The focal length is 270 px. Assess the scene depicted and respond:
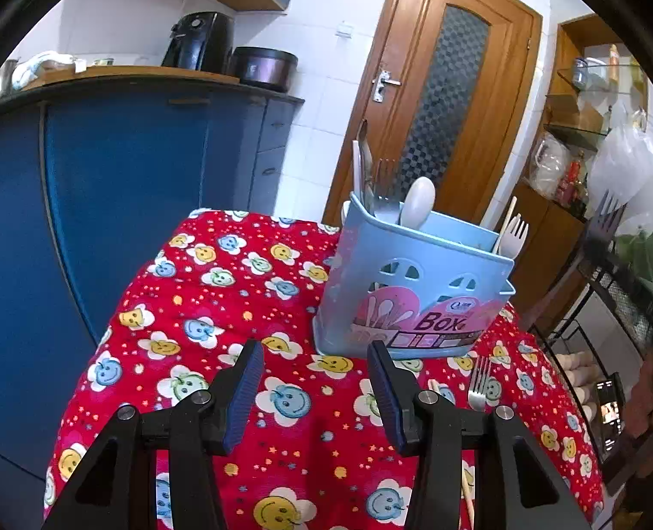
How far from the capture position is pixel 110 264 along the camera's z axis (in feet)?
1.36

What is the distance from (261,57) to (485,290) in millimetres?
1180

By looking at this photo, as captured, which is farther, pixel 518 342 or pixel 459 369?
pixel 518 342

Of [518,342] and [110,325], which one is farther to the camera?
[518,342]

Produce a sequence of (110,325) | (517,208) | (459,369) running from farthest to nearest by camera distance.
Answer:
(517,208), (459,369), (110,325)

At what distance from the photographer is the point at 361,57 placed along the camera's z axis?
103.0 cm

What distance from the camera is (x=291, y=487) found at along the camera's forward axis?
12.6 cm

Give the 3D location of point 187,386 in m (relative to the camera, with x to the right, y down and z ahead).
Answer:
(-0.100, 0.087, 0.158)

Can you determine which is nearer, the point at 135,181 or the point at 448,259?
the point at 448,259

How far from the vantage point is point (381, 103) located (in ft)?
3.69

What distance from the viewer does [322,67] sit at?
1.09 metres

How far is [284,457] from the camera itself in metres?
0.14

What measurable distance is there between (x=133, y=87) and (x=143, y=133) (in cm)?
10.9

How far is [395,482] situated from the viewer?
140 millimetres

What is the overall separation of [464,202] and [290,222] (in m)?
1.24

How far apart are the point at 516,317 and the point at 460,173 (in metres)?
1.09

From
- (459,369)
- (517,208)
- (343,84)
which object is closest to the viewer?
(459,369)

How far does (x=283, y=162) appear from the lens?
1384mm

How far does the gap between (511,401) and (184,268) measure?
414mm

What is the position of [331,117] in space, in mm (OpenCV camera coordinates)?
(32, -765, 1225)

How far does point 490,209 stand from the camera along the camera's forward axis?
1.28m

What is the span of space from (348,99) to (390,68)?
27.7 cm

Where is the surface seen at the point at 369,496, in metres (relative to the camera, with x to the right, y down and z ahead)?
(0.031, 0.158, 0.129)
